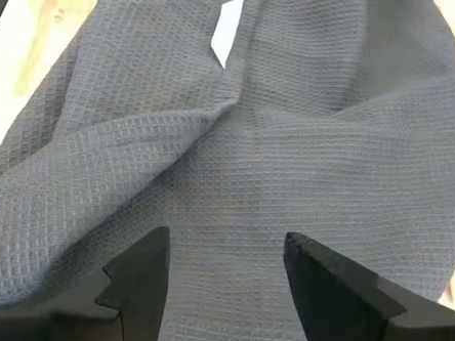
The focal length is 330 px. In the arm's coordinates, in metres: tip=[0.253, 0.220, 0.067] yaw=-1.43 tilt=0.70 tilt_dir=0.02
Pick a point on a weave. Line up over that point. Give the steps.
Weave: pixel (259, 154)
Spot straight below the gripper: (203, 264)
Error right in the image ≈ 0.029 m
Error up in the image ≈ 0.058 m
Image right, in the arm's axes = (cos(yaw), sin(yaw)) = (cos(-1.43), sin(-1.43)) = (0.140, -0.990)
Image up, in the arm's axes = (-sin(yaw), cos(yaw)) = (0.990, 0.140)
Move = error right * image right + error up * image up = 0.029 * (0.140, -0.990) + 0.058 * (0.990, 0.140) = (0.061, -0.021) m
Goal = tip + move = (0.253, 0.220) + (0.061, -0.021) = (0.314, 0.199) m
Length of the move = sqrt(0.061^2 + (-0.021)^2) = 0.065 m
Lined up before the move (within 0.02 m)? 0.065 >= 0.02, so no
